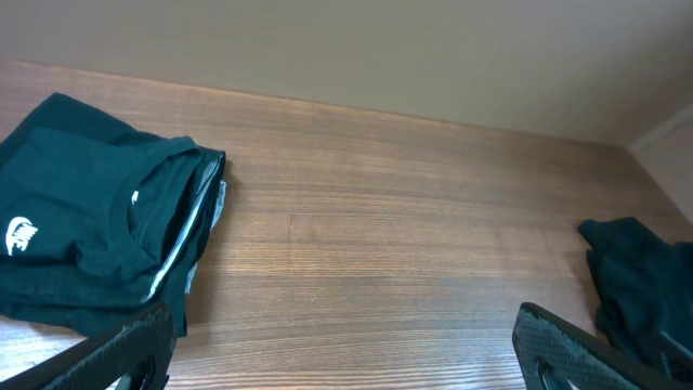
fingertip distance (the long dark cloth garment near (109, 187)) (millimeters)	393
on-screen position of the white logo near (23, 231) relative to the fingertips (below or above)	above
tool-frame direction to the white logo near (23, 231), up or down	down
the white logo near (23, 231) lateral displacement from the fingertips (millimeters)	312 to the left
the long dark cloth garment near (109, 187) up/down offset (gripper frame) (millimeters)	89 down
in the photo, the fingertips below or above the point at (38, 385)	above
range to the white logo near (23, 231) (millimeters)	336
